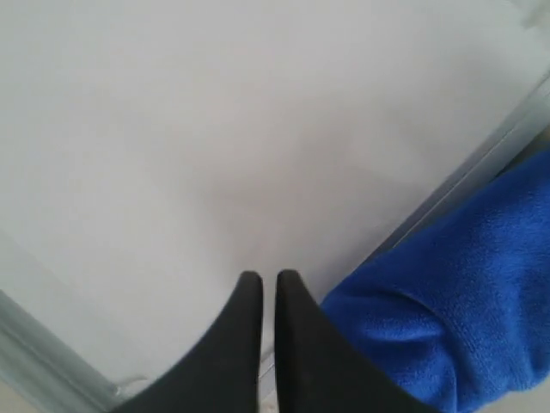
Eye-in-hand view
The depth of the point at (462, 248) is 16.7 cm.
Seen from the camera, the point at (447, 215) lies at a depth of 17.9 cm.
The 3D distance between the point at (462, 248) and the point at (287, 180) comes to 7.9 cm.
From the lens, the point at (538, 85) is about 17.9 cm away.
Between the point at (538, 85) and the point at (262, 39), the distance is 11.9 cm.
